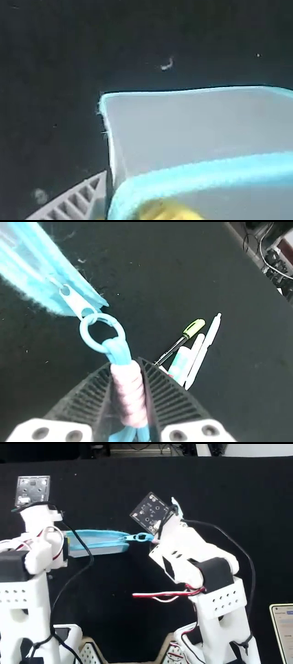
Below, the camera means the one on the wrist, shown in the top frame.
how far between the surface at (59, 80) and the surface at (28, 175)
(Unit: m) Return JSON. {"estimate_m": 0.074}
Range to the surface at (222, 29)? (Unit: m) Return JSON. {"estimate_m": 0.322}
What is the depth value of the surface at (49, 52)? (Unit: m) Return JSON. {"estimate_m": 0.322}
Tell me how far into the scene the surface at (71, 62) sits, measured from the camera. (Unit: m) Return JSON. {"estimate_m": 0.320}
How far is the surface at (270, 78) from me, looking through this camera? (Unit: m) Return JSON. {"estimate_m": 0.315}
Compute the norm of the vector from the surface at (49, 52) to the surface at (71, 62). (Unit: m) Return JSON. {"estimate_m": 0.019}
